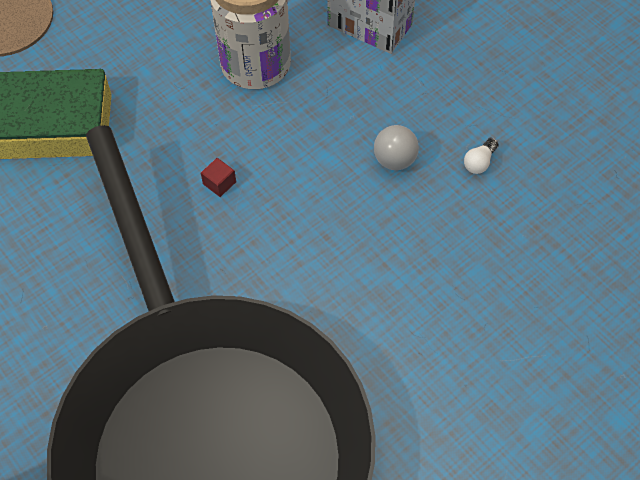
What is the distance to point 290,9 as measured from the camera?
99.4 cm

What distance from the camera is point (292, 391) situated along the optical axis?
2.600 feet

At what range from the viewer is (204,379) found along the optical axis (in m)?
0.798

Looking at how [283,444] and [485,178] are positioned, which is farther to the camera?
[485,178]

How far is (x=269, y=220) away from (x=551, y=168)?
0.258 m

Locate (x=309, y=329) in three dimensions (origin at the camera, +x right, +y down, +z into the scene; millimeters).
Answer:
(-8, 70, 776)

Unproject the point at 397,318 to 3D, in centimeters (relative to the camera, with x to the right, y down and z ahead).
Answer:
(6.4, 6.5, 82.7)

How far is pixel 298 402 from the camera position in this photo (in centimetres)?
78.8

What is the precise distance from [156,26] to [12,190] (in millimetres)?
221

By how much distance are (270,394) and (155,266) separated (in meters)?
0.137

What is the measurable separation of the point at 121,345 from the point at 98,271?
97mm

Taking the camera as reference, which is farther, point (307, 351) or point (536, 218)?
point (536, 218)

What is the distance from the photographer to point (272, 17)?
864 mm

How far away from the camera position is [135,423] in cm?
78.1

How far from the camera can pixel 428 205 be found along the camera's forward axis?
0.880m

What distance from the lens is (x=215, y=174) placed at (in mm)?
873

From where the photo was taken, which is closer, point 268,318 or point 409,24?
point 268,318
